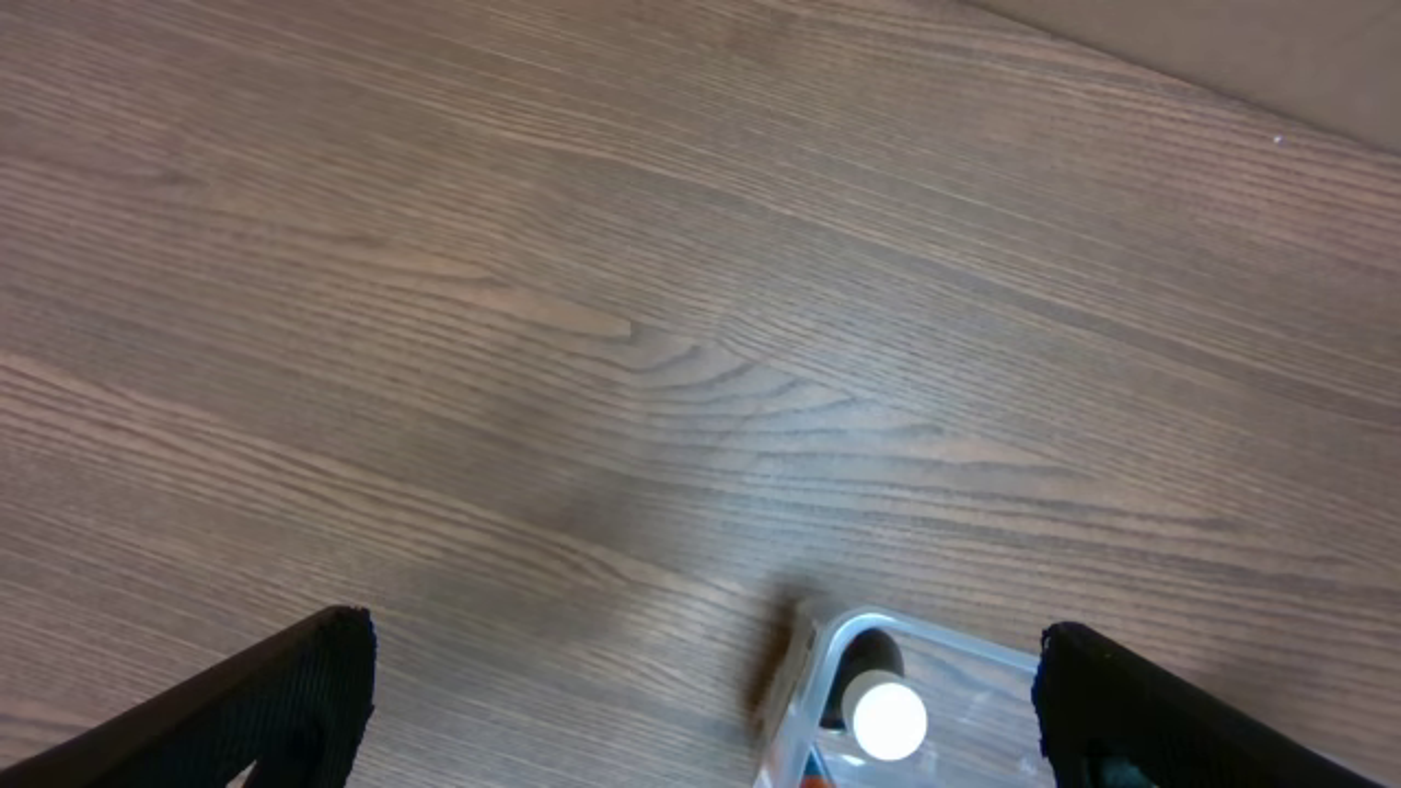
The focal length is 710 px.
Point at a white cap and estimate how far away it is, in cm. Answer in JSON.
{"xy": [883, 708], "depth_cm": 27.9}
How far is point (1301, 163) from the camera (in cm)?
44.2
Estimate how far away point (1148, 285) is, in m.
0.427
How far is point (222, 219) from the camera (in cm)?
38.9
